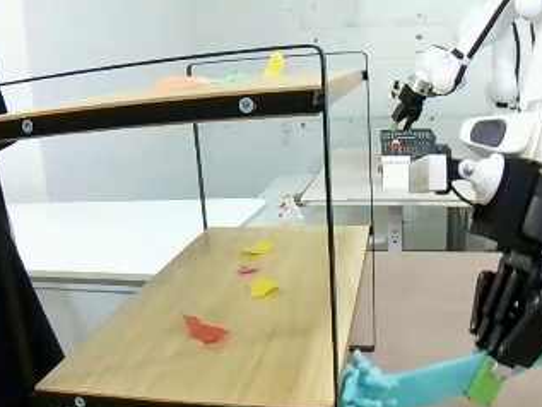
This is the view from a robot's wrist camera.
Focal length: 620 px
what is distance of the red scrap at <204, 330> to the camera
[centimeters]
45.2 cm
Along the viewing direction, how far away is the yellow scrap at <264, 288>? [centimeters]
53.6 cm
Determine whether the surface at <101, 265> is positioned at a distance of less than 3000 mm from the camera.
yes
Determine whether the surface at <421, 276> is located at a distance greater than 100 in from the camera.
no
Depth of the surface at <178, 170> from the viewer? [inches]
117.8 in
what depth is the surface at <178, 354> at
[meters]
0.417 m
